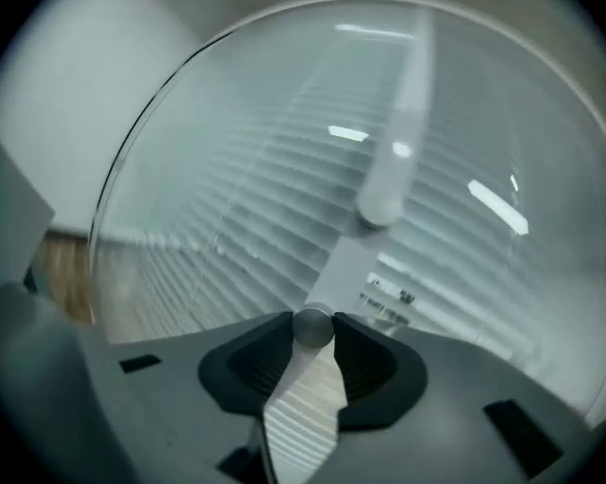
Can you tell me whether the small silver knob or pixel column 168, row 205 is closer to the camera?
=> small silver knob
